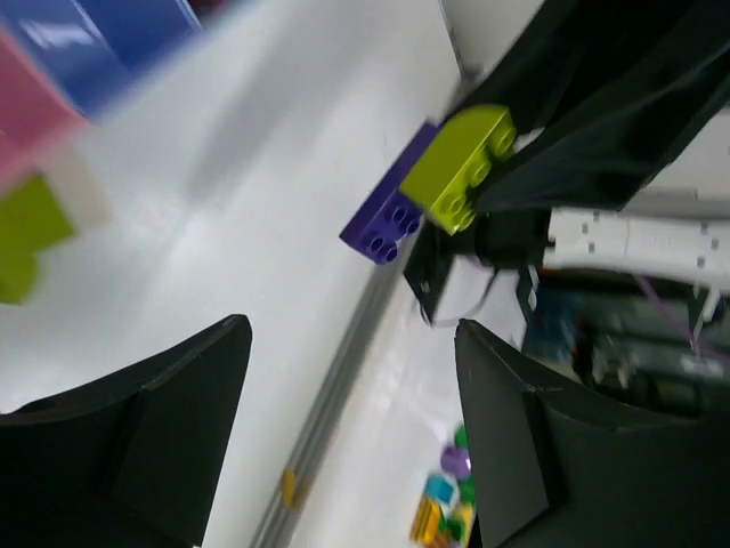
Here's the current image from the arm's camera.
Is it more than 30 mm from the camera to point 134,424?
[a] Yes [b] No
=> a
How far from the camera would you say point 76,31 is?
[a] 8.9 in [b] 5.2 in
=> a
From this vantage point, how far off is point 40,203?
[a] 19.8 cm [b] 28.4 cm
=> a
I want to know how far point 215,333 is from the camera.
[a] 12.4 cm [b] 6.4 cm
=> a
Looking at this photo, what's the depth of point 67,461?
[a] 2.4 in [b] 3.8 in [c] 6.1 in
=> a
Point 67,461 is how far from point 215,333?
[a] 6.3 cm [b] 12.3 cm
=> a
